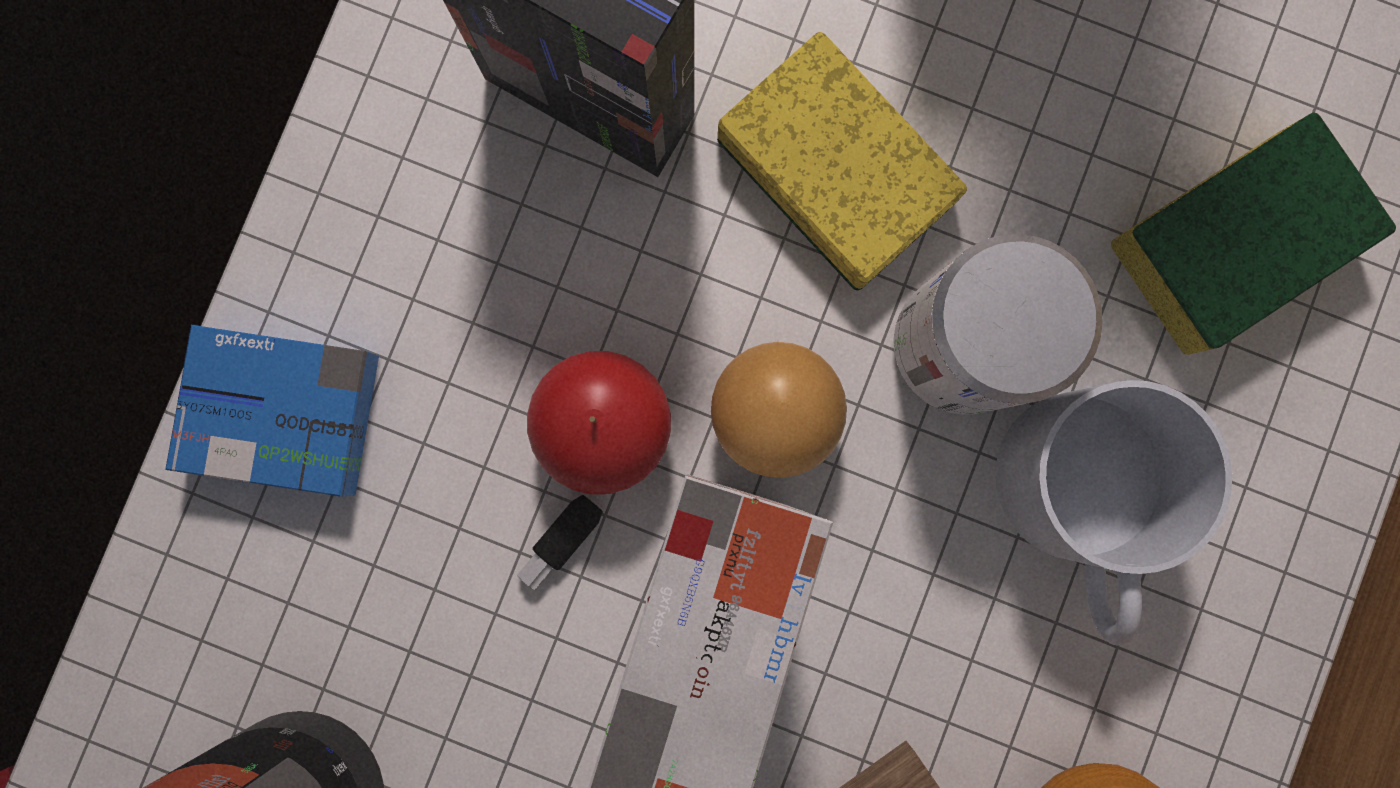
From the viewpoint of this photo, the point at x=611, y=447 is 0.56m away.
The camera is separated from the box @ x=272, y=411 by 0.60m.
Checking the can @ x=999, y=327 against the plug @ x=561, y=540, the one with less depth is the can.
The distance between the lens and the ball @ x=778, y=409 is 0.56m.
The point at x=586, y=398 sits 0.56m from the camera.
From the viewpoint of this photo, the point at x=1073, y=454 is 0.62m away.
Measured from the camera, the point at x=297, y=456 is 0.60m away.
